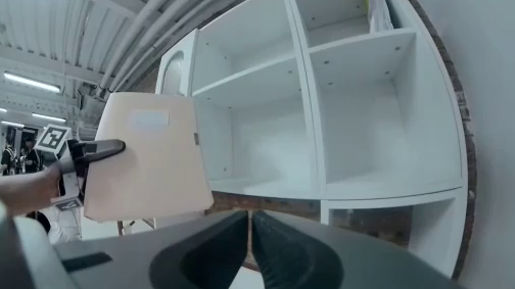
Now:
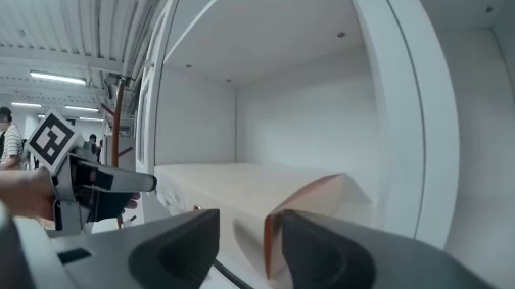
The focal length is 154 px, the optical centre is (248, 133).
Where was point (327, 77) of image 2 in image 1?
[292, 110]
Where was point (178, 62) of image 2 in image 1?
[203, 96]
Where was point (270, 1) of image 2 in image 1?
[268, 77]
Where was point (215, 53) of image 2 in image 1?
[229, 94]
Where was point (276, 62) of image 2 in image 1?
[263, 100]
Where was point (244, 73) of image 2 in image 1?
[242, 104]
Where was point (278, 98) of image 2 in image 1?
[263, 121]
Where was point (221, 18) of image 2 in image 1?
[242, 81]
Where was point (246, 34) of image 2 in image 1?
[252, 88]
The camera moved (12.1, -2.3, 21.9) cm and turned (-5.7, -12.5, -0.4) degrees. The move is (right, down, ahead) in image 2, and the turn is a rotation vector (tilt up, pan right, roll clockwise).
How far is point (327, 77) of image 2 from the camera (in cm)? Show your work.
In image 1: (292, 110)
Lens distortion: too large to triangulate
Depth ~ 28.9 cm
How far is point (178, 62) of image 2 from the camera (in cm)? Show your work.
In image 1: (203, 96)
Lens distortion: too large to triangulate
Depth ~ 33.0 cm
